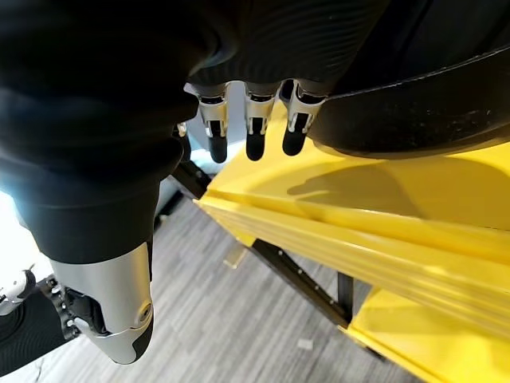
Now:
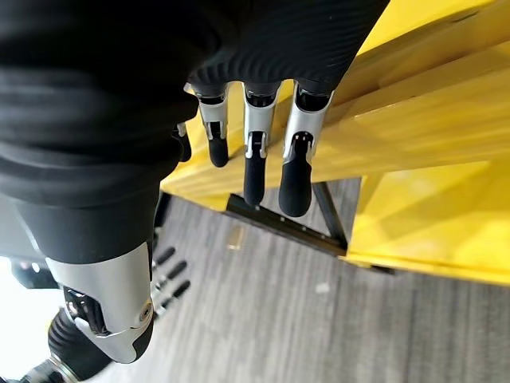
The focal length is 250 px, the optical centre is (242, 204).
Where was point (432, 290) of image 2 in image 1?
out of view
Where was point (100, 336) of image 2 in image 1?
on the gripper
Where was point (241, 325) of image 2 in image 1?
[208, 346]
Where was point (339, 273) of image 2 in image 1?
[329, 337]
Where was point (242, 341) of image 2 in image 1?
[204, 362]
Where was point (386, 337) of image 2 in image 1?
out of view
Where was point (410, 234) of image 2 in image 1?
[422, 335]
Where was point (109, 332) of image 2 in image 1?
on the gripper
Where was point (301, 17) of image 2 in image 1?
on the gripper
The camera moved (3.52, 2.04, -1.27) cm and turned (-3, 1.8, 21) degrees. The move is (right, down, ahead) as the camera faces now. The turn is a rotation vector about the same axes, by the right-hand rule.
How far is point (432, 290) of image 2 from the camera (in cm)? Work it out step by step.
Same point in image 1: out of view, so can't triangulate
Depth ≈ 50.9 cm
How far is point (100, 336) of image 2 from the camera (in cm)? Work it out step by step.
Same point in image 1: it moves with the camera, so can't triangulate
Depth ≈ 8.8 cm
